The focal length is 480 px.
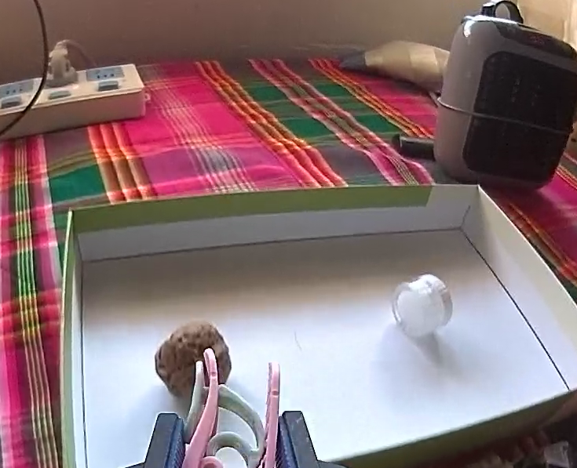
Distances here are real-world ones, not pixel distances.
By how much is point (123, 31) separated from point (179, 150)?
256 millimetres

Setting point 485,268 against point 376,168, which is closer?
point 485,268

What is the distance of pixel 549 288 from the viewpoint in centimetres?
23.3

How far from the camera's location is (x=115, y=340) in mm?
203

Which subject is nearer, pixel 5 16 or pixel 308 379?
pixel 308 379

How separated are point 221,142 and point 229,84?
135 millimetres

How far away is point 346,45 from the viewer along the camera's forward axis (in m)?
0.601

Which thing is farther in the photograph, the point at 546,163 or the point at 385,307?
the point at 546,163

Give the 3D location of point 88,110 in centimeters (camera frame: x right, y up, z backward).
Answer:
(-15.9, 10.5, -36.3)

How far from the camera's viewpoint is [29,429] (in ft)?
0.532

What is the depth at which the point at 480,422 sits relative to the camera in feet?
0.515

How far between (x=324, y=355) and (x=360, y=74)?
1.374 ft

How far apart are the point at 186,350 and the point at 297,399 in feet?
0.177

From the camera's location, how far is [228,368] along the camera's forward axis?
188 mm

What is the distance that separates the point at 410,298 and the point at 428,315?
1.2 centimetres

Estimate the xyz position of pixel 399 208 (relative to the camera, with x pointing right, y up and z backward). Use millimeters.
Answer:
(66, 16, -285)

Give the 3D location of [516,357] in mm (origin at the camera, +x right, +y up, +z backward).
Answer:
(123, -60, -231)

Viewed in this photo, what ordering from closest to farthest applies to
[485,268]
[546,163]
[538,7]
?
[485,268] → [546,163] → [538,7]

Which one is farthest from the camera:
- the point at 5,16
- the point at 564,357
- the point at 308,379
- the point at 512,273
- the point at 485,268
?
the point at 5,16

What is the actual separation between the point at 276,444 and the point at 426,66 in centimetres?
50.3

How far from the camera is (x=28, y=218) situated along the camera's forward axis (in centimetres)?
26.5

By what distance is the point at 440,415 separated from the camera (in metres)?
0.198

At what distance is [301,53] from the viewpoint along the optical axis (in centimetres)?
58.6
